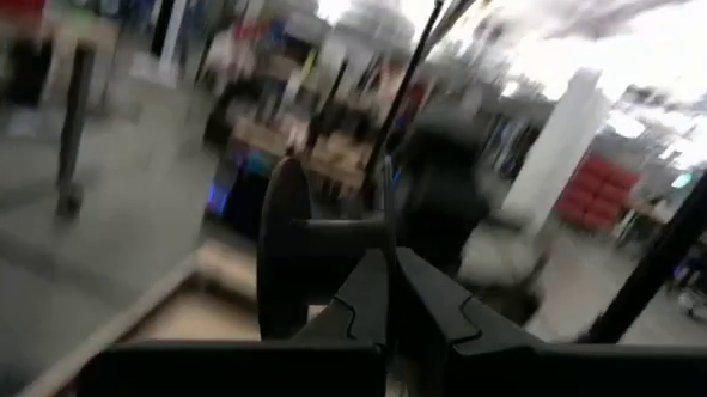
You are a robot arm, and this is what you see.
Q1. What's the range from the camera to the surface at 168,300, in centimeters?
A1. around 70cm

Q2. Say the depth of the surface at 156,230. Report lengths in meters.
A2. around 2.17m

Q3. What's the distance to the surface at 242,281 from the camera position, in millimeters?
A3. around 825mm

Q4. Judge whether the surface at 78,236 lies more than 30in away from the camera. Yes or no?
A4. yes

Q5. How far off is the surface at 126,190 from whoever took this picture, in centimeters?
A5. around 243cm

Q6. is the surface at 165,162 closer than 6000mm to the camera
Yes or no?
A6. yes

